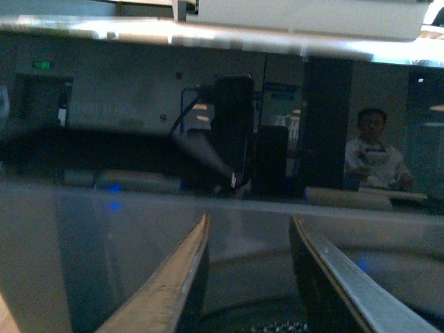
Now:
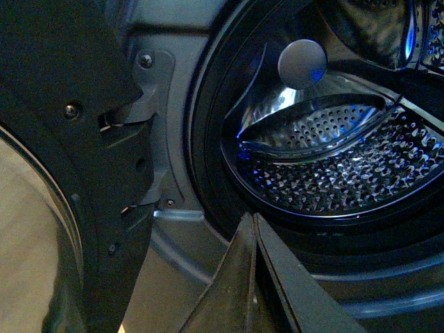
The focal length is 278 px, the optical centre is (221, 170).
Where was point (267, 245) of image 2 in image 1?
on the gripper
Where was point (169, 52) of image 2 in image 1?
out of view
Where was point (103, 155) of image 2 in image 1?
out of view
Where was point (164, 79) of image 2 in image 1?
out of view
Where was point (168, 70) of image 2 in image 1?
out of view
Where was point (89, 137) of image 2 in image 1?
out of view
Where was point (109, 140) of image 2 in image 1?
out of view
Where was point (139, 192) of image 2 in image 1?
out of view
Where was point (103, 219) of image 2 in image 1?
out of view
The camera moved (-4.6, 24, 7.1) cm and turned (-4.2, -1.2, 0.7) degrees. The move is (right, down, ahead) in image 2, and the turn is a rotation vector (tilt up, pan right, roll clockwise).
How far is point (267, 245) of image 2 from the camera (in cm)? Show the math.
Same point in image 1: it moves with the camera, so can't triangulate
Depth by eye ≈ 7.9 cm
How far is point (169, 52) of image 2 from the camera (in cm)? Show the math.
Same point in image 1: out of view, so can't triangulate
Depth by eye ≈ 20.5 cm
